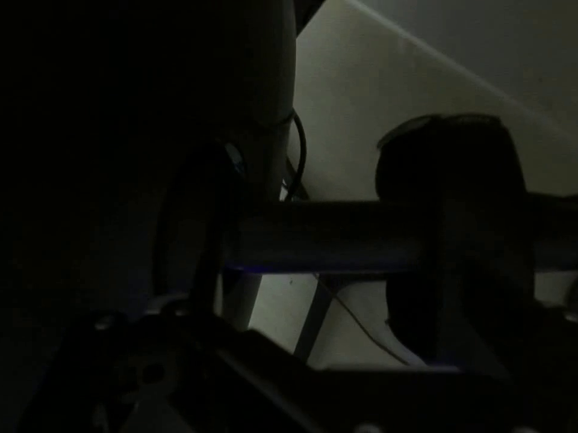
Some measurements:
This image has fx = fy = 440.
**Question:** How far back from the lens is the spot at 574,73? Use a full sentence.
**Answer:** The spot at 574,73 is at a depth of 52.6 centimeters.

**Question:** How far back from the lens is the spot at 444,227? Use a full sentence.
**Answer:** The spot at 444,227 is at a depth of 24.4 centimeters.

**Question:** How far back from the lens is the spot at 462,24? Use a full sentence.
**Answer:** The spot at 462,24 is at a depth of 58.0 centimeters.

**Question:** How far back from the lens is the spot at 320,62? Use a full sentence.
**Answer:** The spot at 320,62 is at a depth of 65.2 centimeters.

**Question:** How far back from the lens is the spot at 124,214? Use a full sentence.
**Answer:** The spot at 124,214 is at a depth of 20.8 centimeters.

